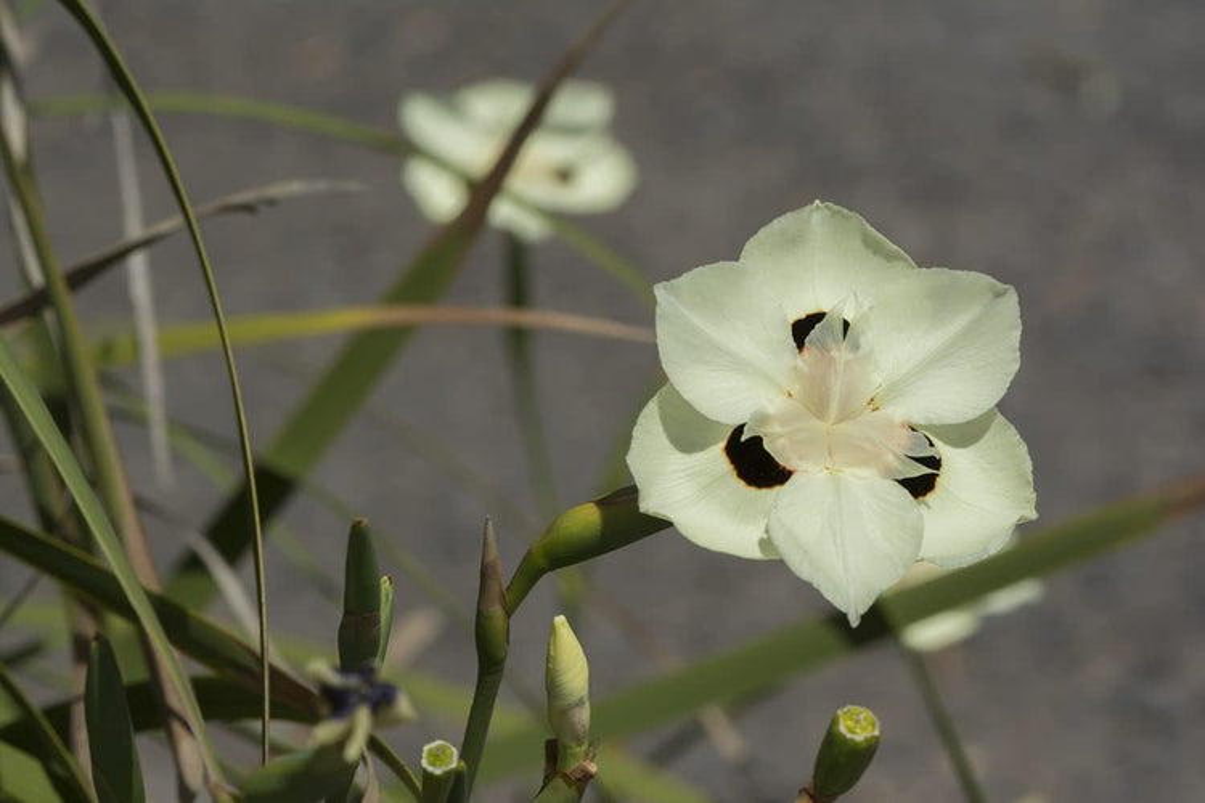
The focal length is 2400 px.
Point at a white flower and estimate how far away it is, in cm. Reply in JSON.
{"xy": [834, 408], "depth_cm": 35.8}
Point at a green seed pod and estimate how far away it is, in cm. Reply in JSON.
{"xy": [584, 538], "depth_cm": 34.1}
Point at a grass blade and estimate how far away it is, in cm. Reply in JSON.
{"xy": [357, 323], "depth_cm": 48.0}
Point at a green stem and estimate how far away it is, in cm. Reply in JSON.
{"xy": [527, 378], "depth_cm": 57.6}
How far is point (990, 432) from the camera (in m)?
0.354
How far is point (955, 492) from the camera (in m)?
0.352
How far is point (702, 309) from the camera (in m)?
0.350
